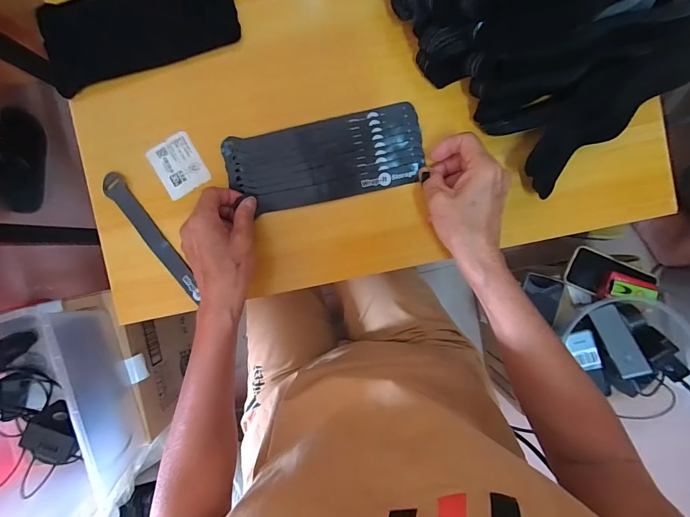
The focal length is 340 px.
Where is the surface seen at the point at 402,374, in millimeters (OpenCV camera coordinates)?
(65, 131, 387)

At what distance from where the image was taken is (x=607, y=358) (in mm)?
620

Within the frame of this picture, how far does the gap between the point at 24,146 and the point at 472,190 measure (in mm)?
1100

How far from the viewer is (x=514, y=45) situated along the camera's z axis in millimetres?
294

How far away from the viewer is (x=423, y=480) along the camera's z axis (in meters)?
0.214

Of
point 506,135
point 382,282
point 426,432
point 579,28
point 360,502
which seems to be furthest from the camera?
point 382,282

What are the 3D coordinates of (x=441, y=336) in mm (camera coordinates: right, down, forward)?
(126, 102, 454)

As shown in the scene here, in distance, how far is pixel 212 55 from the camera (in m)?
0.358

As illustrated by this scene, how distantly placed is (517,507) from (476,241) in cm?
18.2

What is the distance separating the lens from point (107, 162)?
35.8 cm

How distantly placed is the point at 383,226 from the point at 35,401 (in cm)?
69.1

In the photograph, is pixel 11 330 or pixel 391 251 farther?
pixel 11 330

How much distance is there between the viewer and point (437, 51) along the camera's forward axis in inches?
12.64

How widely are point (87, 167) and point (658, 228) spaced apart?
1.112 metres

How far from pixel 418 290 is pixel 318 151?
218 mm

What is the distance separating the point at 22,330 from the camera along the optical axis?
604 millimetres

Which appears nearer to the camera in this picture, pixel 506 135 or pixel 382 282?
pixel 506 135

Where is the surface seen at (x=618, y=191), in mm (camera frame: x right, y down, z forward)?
(289, -70, 369)

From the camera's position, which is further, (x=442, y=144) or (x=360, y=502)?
(x=442, y=144)

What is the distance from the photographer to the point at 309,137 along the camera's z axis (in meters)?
0.361

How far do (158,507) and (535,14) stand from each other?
0.505 metres

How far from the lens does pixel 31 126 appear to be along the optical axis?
0.858 m

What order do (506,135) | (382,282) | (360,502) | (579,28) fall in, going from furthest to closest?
1. (382,282)
2. (506,135)
3. (579,28)
4. (360,502)
